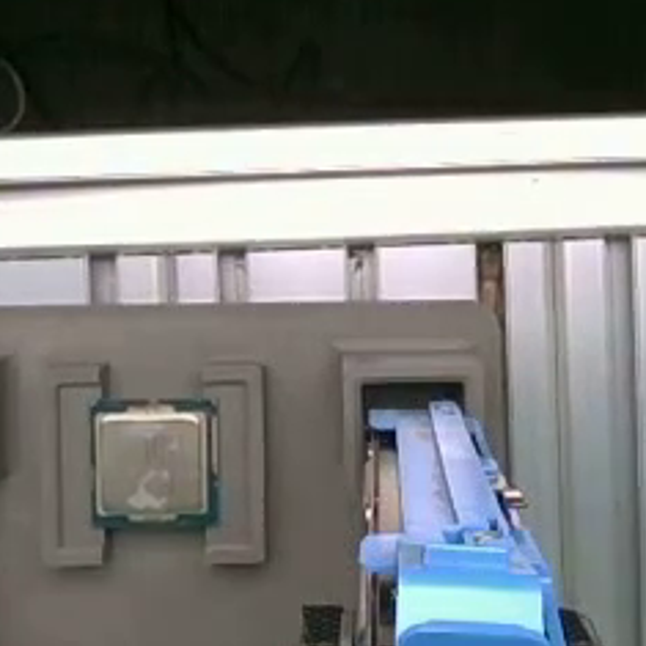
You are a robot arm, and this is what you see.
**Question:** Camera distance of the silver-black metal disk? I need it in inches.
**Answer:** 7.8

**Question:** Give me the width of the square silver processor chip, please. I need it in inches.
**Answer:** 1.4

